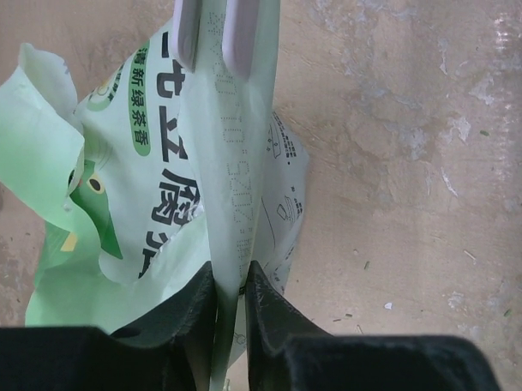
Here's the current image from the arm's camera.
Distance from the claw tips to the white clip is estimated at 10 centimeters.
